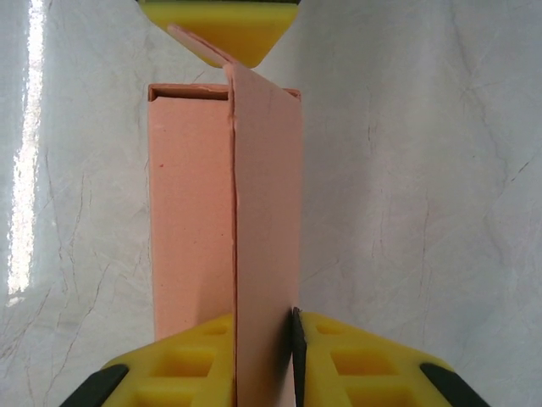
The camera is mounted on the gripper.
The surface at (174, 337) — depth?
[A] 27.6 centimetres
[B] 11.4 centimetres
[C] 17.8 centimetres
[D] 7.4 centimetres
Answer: [D] 7.4 centimetres
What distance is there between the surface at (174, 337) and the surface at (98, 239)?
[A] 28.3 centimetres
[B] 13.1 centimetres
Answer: [B] 13.1 centimetres
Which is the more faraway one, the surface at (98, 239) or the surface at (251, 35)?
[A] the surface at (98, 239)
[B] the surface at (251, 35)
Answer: [A] the surface at (98, 239)
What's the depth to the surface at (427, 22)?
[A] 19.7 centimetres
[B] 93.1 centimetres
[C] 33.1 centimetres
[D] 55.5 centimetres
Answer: [A] 19.7 centimetres
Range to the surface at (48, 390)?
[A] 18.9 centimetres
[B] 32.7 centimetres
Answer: [A] 18.9 centimetres
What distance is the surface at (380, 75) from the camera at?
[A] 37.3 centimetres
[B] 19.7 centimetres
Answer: [B] 19.7 centimetres
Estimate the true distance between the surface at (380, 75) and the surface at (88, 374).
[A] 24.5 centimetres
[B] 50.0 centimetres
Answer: [A] 24.5 centimetres
